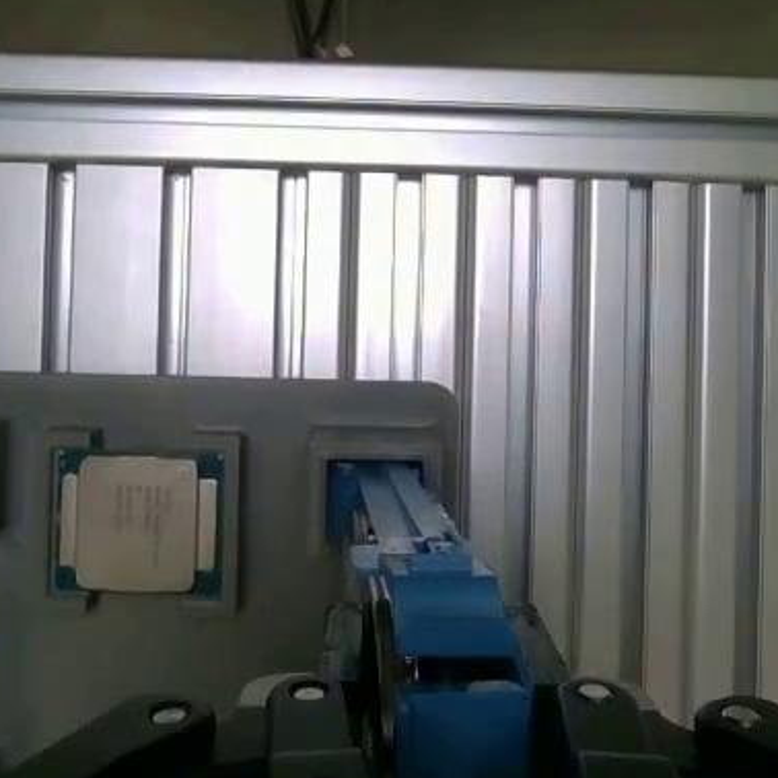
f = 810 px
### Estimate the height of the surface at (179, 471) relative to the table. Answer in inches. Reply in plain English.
Measured up from the table, the surface at (179, 471) is at 0.9 inches.

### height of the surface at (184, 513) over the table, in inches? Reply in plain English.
The surface at (184, 513) is 0.9 inches above the table.

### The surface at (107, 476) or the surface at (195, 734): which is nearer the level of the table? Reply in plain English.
Of the surface at (107, 476) and the surface at (195, 734), the surface at (107, 476) is lower.

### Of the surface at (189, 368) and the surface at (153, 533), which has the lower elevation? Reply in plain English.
Of the surface at (189, 368) and the surface at (153, 533), the surface at (189, 368) is lower.

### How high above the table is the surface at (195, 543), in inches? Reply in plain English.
Measured up from the table, the surface at (195, 543) is at 0.9 inches.

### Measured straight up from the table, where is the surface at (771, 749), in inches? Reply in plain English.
Relative to the table, the height of the surface at (771, 749) is 7.3 inches.

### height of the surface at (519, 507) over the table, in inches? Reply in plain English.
Relative to the table, the height of the surface at (519, 507) is 0.0 inches.

